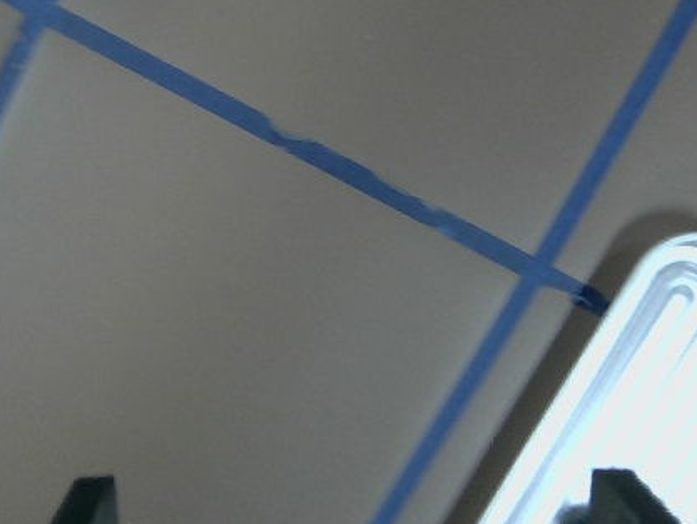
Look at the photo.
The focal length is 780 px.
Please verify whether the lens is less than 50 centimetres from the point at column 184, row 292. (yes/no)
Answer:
yes
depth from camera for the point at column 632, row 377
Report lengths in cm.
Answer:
Around 35.5 centimetres.
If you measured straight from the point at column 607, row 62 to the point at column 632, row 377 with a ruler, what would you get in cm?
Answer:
About 13.7 centimetres, straight-line.
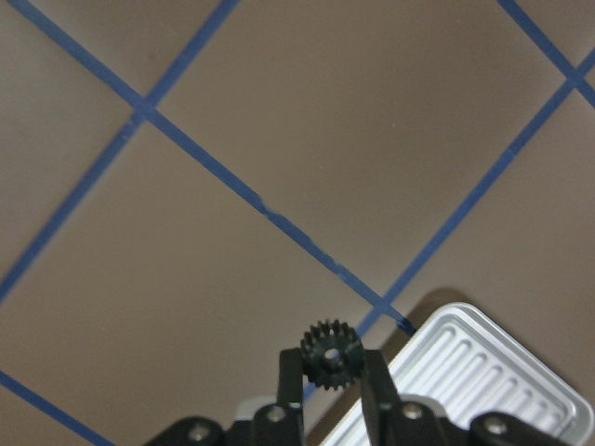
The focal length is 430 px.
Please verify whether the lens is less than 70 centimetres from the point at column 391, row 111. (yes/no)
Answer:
yes
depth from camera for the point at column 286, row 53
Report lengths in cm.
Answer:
Around 31.8 centimetres.
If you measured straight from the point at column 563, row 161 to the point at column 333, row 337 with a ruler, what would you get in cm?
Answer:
About 30.0 centimetres, straight-line.
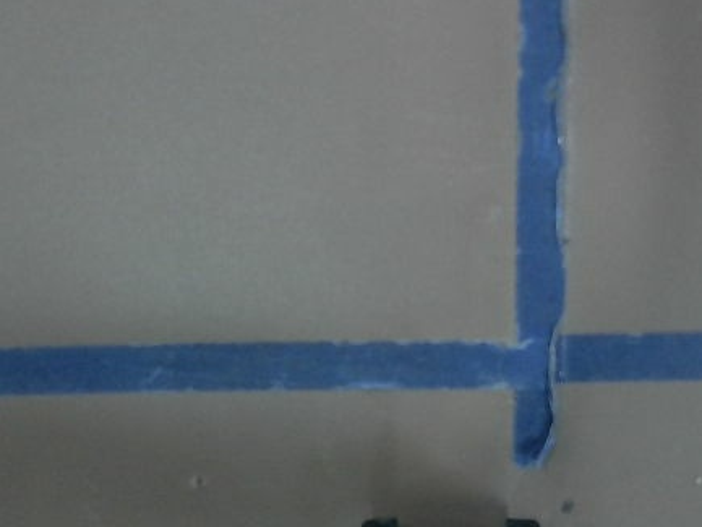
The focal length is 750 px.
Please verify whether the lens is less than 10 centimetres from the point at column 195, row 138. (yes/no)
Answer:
no
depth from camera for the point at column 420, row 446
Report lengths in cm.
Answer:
Around 15.3 centimetres.
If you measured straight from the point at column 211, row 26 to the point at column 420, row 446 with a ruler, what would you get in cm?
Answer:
About 9.2 centimetres, straight-line.
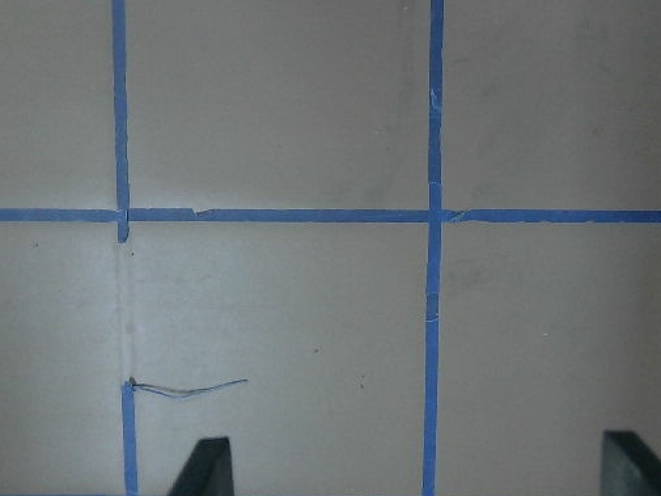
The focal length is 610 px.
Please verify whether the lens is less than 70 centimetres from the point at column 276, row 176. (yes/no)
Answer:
yes
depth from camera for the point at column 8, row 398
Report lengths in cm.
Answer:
Around 51.7 centimetres.
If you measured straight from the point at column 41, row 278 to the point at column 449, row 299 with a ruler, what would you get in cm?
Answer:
About 32.7 centimetres, straight-line.
